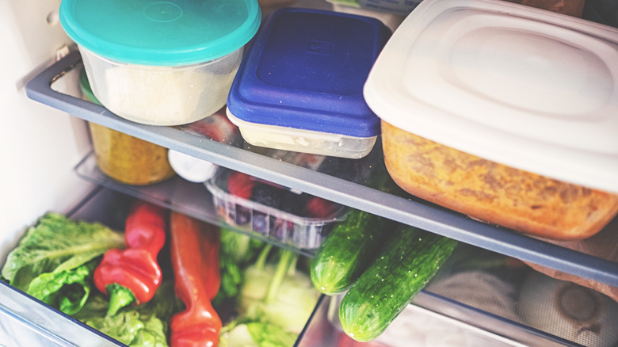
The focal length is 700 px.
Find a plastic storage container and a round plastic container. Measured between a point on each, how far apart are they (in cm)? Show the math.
Plastic storage container: pixel (308, 84), depth ≈ 60.8 cm
Round plastic container: pixel (125, 151), depth ≈ 74.0 cm
Gap in the image plane ≈ 20.2 cm
Depth gap = 74.0 − 60.8 = 13.2 cm
Straight-line distance = √(gap in the image plane² + depth gap²) = √(20.2² + 13.2²) = 24.1 cm
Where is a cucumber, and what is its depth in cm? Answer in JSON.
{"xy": [392, 281], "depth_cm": 64.3}
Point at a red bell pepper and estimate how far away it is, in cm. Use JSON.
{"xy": [134, 259], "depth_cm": 73.8}
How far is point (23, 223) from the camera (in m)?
0.746
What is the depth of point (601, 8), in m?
0.675
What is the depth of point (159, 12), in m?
0.609
